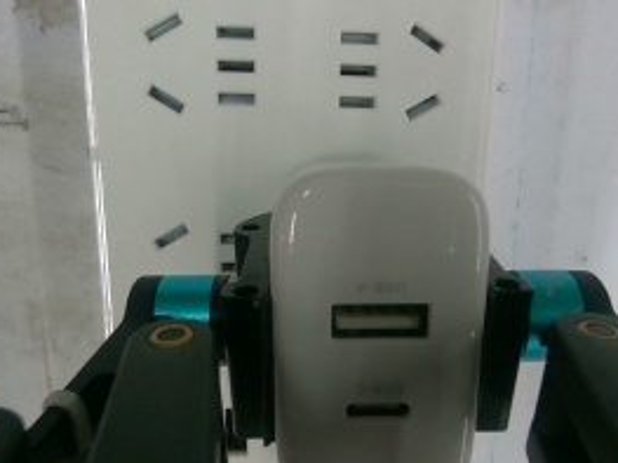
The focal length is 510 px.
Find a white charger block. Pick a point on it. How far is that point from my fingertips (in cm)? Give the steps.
Where the fingertips would meet: pixel (354, 311), depth ≈ 11.2 cm
White charger block: pixel (379, 240), depth ≈ 7.8 cm
Ahead = object depth − fingertip depth = 7.8 − 11.2 = -3.4 cm
Right of the fingertips ≈ 0.1 cm
Down from the fingertips ≈ -1.3 cm
Distance = √(ahead² + right² + down²) = √((-3.4)² + 0.1² + (-1.3)²) = 3.6 cm
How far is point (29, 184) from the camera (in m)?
0.13
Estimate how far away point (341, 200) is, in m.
0.08
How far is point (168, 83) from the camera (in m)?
0.10
